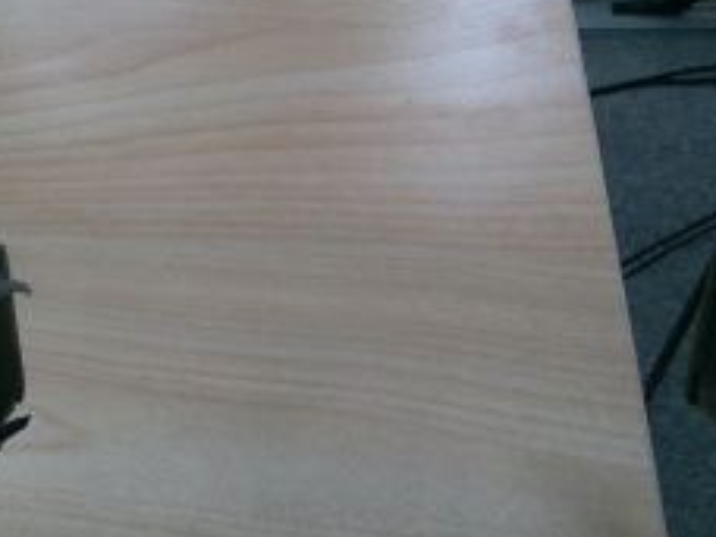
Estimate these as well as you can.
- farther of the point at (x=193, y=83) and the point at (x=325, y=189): The point at (x=193, y=83).
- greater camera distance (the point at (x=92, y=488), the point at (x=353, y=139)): The point at (x=353, y=139).
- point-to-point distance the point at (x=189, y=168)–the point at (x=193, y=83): 36 millimeters.
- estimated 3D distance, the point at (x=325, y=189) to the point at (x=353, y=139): 19 millimeters.
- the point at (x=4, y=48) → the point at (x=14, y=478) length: 151 millimeters.
